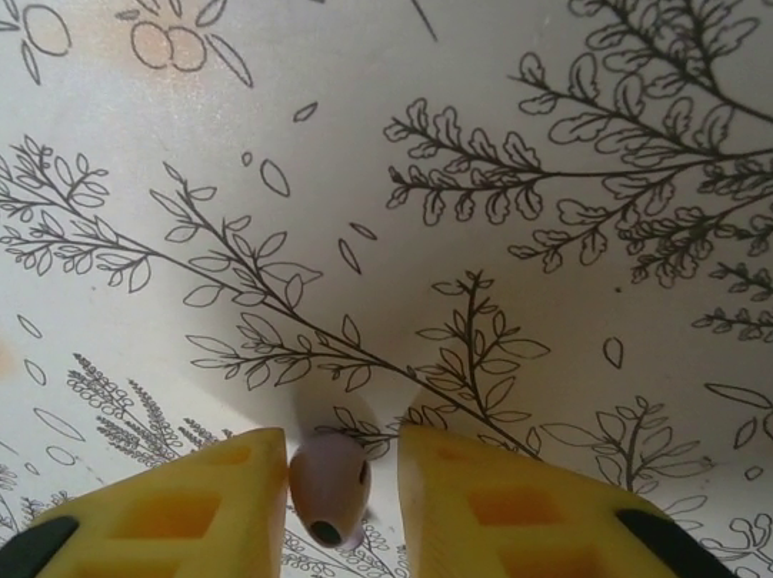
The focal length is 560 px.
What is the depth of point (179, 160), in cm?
7.0
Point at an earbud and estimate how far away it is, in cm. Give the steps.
Position in the image: (329, 468)
Edges: (292, 490), (369, 490)
Size in the image = 369 - 292 = 77 px
Actual size ≈ 1.2 cm
Depth = focal length * actual size / size in the image = 560 * 1.2 / 77 = 8.7 cm
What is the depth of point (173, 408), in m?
0.099
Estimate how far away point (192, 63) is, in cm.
6.2
